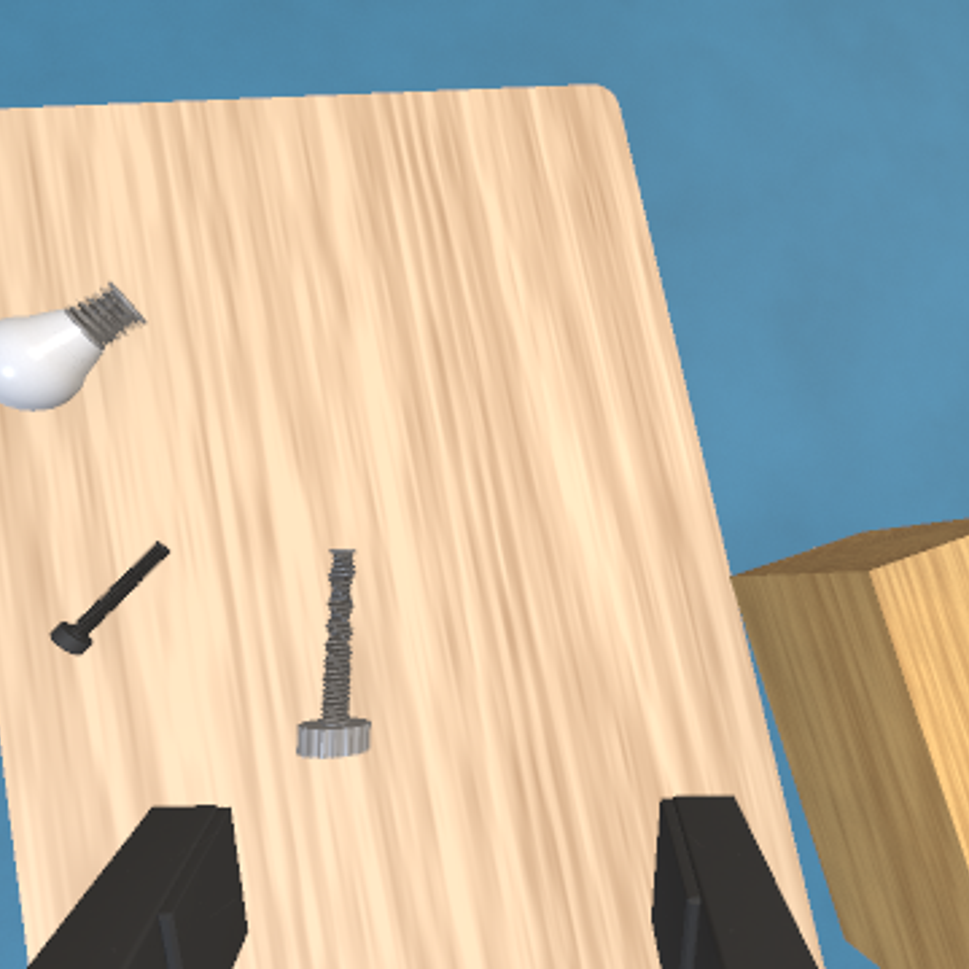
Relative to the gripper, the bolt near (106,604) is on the left.
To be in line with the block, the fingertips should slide 11.3 centimeters to the right.
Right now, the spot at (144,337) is 17.7 centimeters from the gripper tips.
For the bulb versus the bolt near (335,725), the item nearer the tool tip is the bolt.
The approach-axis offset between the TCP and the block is 4.8 centimeters.
